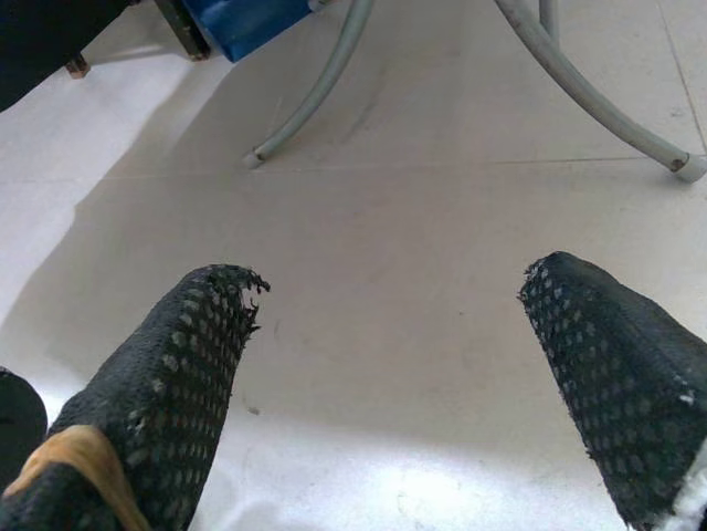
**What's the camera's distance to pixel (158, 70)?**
About 89.8 centimeters

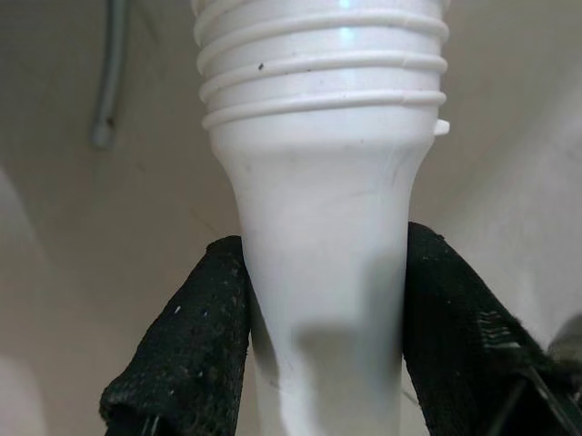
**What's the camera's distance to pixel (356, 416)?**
About 8.2 centimeters

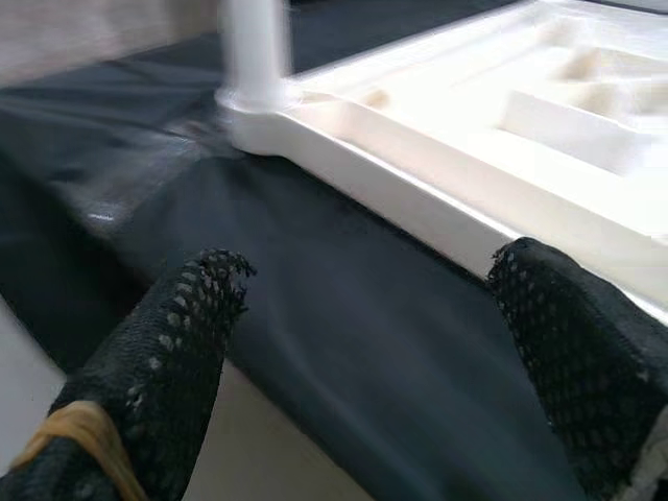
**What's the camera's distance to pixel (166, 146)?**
About 29.8 centimeters

